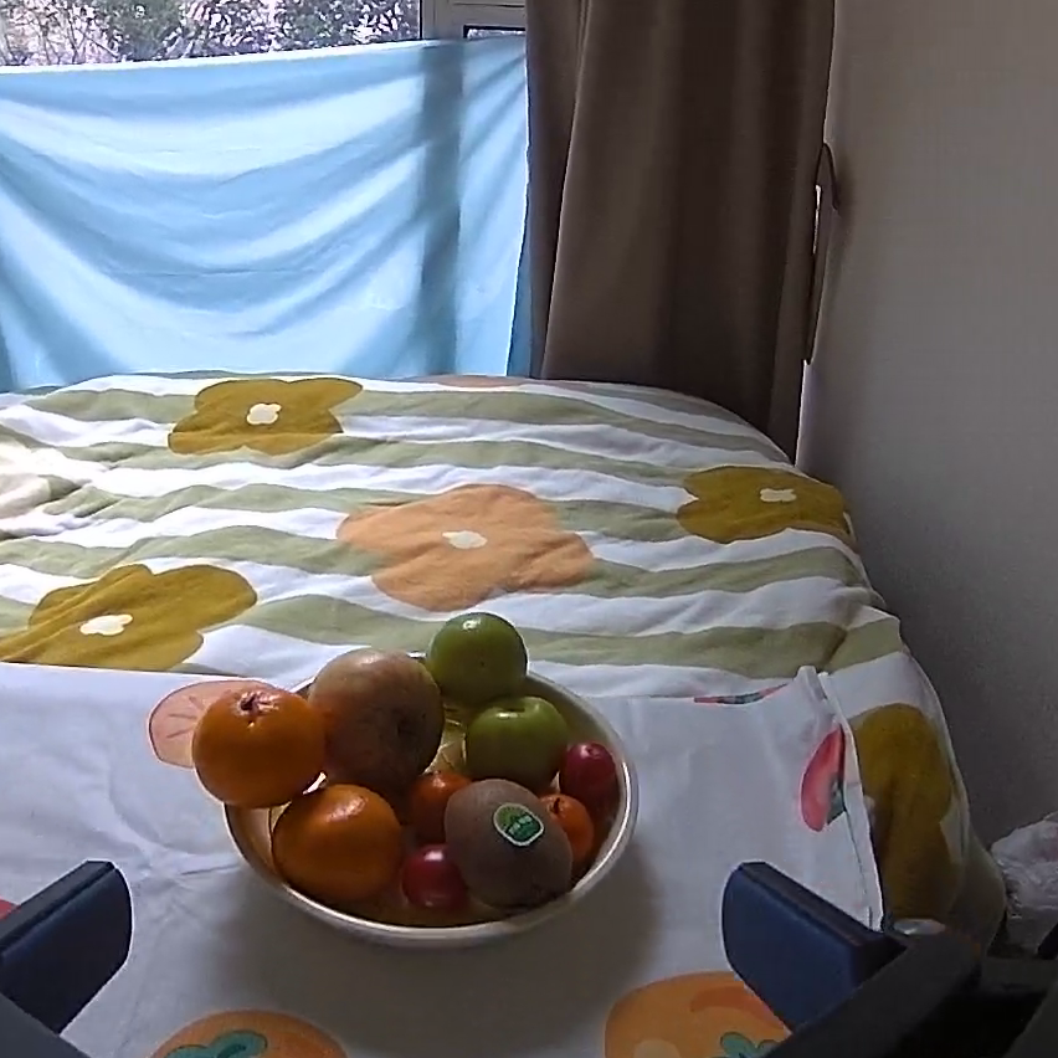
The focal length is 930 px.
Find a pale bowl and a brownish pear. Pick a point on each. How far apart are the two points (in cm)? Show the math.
Pale bowl: at (615, 809), depth ≈ 44.0 cm
Brownish pear: at (379, 719), depth ≈ 44.2 cm
Offset in the image plane ≈ 12.2 cm
Depth offset = 44.2 - 44.0 = 0.2 cm
Total distance = sqrt(offset in the image plane^2 + depth offset^2) = sqrt(12.2^2 + 0.2^2) = 12.2 cm
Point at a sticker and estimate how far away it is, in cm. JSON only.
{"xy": [517, 826], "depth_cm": 38.5}
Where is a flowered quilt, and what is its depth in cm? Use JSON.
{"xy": [283, 510], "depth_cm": 112.3}
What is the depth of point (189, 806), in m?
0.476
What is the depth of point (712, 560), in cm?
102.3
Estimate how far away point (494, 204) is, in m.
1.587
